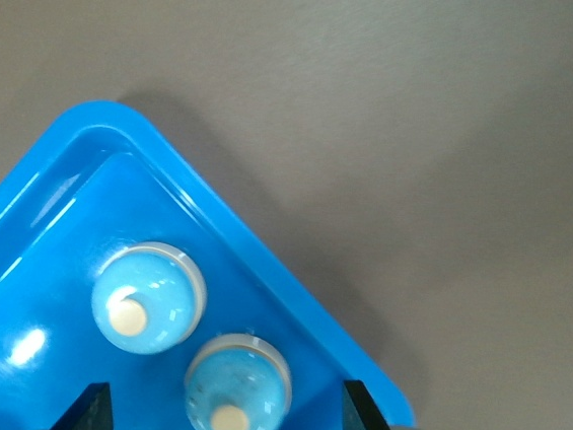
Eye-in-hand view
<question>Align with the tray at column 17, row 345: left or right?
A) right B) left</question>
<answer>B) left</answer>
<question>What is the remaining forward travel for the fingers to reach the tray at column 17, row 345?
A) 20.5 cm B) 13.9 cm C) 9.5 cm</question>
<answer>C) 9.5 cm</answer>
